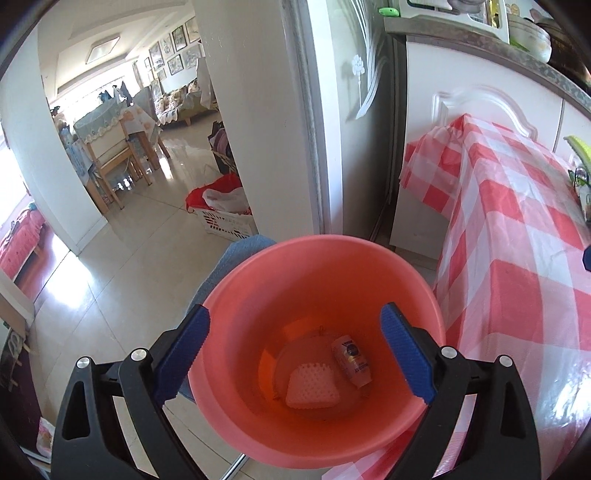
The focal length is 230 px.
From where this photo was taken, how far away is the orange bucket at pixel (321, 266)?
Around 25.5 centimetres.
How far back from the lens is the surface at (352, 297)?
Around 28.3 centimetres.
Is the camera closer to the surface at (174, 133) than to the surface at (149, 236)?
No.
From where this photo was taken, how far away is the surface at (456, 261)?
Around 22.9 centimetres.
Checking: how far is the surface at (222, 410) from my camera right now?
Around 12.7 centimetres.
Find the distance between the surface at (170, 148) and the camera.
Around 237.2 centimetres.
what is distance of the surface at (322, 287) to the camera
Around 28.2 centimetres.
